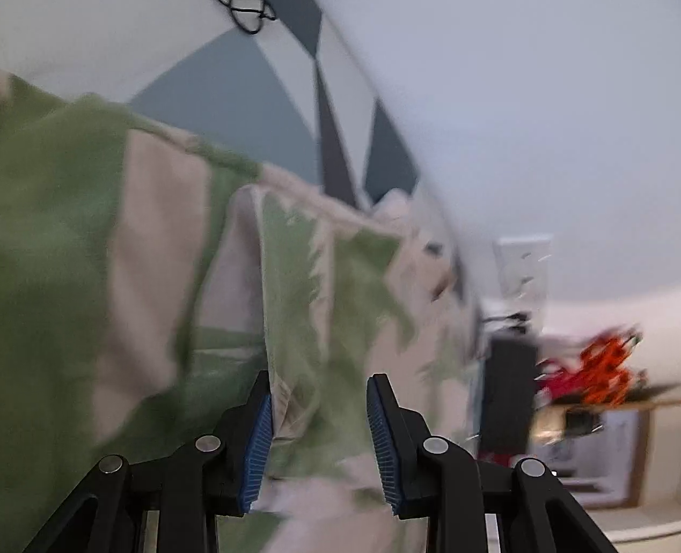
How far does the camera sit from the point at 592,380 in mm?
650

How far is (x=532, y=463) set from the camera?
0.063 meters

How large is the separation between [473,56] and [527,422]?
0.800 metres

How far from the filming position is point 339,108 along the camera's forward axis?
21.2 cm

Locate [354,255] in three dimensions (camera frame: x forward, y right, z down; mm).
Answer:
(186, 8, -12)

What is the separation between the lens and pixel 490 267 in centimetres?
52.1

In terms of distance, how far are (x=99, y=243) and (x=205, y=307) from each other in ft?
0.146

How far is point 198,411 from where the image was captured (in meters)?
0.100

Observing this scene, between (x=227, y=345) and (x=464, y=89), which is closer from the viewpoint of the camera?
(x=227, y=345)

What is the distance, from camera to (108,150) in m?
0.077

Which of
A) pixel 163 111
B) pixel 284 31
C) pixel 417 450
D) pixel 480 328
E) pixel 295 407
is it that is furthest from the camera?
pixel 480 328

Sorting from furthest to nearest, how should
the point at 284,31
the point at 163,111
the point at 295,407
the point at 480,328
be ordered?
the point at 480,328 → the point at 284,31 → the point at 295,407 → the point at 163,111

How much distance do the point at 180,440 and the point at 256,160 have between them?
0.398ft

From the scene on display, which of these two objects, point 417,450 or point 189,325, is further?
point 189,325

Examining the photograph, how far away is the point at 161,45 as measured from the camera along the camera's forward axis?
93 mm

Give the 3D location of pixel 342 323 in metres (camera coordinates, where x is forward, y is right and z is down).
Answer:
(0.172, 0.001, 0.024)

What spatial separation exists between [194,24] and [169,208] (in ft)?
0.306

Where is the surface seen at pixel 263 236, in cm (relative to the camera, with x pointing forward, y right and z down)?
(12.3, -2.9, -1.5)

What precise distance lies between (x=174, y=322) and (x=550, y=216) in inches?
17.76

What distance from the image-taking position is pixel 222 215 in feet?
0.388

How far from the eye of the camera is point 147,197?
9.0 centimetres

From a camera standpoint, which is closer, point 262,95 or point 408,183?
point 262,95

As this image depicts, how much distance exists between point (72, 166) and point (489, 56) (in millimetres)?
303
